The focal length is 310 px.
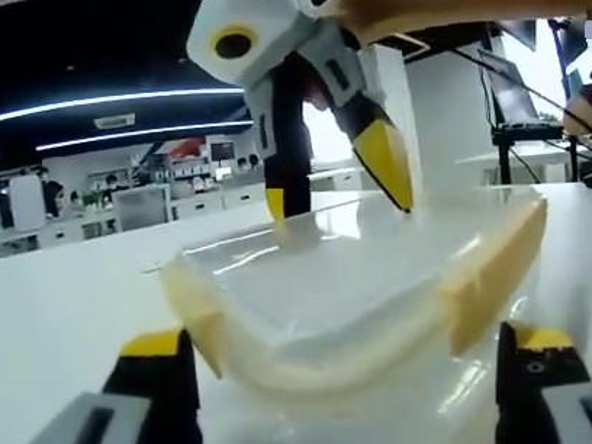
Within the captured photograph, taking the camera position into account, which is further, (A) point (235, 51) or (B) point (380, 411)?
(A) point (235, 51)

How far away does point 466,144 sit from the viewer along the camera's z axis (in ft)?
13.98

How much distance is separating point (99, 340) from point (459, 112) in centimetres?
525.6

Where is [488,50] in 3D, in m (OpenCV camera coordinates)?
(0.588, -0.527, 0.698)

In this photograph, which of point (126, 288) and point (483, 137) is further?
point (483, 137)

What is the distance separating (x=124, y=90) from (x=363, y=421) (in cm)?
506.3

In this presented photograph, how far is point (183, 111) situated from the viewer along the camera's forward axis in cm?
524.1

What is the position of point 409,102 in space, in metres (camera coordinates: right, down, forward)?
(1.832, -1.937, 4.449)

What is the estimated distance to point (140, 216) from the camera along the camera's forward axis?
1993 mm

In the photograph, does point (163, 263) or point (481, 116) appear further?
point (481, 116)

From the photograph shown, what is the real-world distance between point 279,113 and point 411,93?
5.57 m

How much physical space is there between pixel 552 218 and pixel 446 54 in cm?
525.7

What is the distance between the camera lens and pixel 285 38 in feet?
0.56

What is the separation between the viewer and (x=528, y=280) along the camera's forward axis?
0.615 feet

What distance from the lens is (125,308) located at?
0.28m

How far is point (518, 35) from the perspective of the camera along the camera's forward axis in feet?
2.19

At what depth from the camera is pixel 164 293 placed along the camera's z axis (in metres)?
0.32
